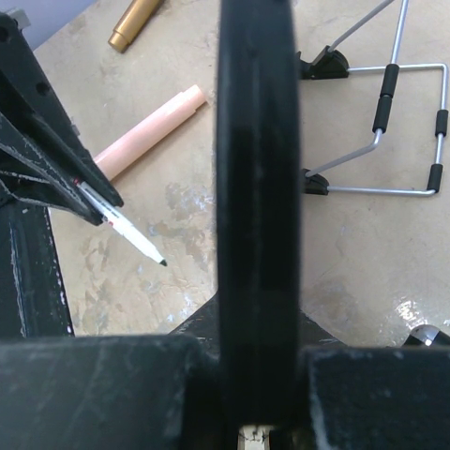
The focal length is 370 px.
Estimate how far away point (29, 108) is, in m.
0.211
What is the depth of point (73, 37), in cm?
68.6
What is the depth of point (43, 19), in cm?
72.4
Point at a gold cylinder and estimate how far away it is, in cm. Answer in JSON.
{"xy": [133, 21], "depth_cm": 59.2}
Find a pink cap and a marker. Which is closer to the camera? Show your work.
Pink cap: at (150, 132), depth ≈ 47.1 cm
Marker: at (133, 234), depth ≈ 22.2 cm
Depths: 22.2 < 47.1
Answer: marker
